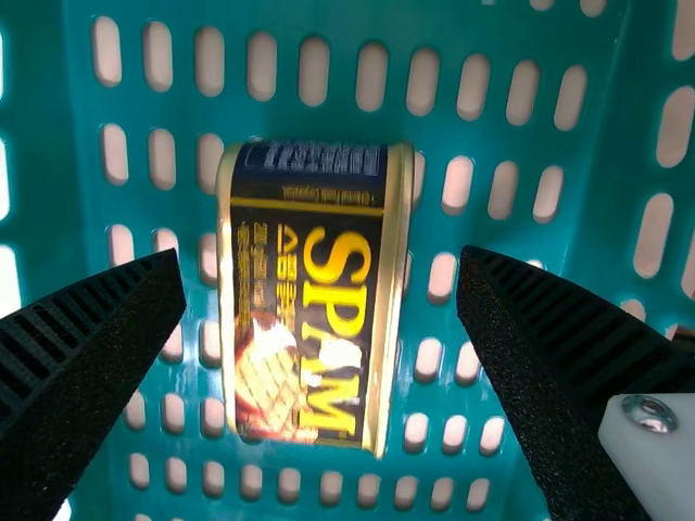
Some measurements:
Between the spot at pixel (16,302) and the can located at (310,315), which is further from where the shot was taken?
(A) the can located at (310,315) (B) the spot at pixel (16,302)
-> B
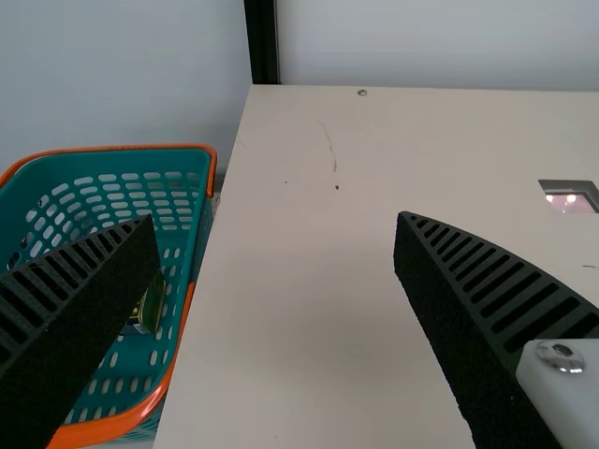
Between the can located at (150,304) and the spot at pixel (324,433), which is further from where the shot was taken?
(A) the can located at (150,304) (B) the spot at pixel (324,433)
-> A
